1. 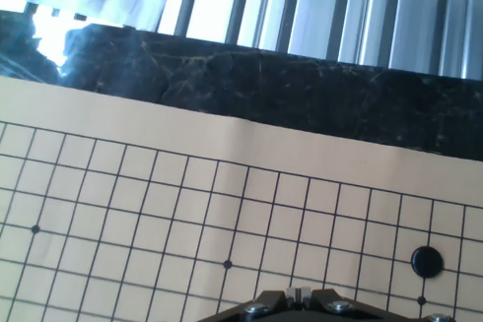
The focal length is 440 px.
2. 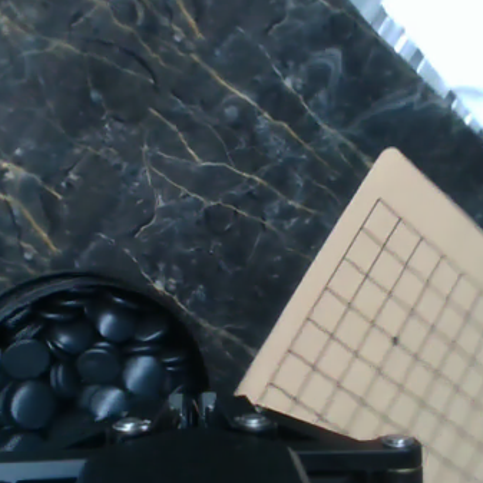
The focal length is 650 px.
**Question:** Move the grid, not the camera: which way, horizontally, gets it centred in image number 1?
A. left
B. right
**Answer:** B. right

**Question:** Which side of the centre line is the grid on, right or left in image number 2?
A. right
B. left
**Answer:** A. right

